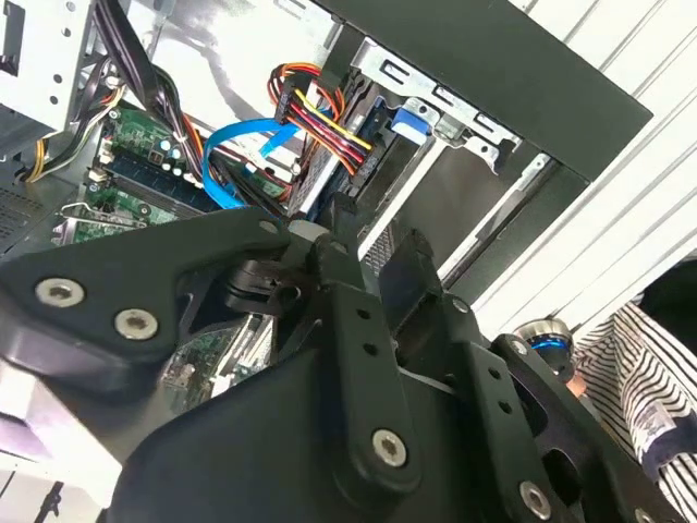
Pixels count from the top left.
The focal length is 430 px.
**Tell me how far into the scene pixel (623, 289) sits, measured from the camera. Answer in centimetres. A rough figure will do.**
46 centimetres

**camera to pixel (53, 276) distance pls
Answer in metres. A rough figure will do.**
0.07 metres

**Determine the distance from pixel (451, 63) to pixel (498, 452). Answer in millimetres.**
145 millimetres

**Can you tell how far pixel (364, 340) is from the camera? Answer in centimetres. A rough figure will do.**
8 centimetres

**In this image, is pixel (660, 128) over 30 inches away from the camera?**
no

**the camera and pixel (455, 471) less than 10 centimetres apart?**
yes

